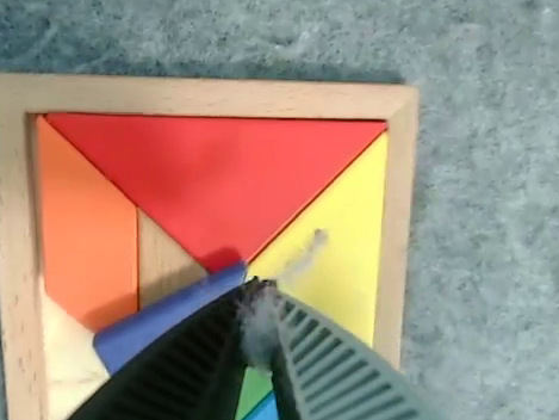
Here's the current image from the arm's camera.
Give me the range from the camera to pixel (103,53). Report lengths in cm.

~15.1 centimetres.

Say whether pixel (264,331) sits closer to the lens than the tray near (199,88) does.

Yes.

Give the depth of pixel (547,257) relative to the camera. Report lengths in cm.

~19.2 centimetres.

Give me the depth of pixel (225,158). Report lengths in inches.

~6.0 inches.

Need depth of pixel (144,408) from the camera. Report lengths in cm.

~8.9 centimetres.

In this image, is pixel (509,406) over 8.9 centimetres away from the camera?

Yes.

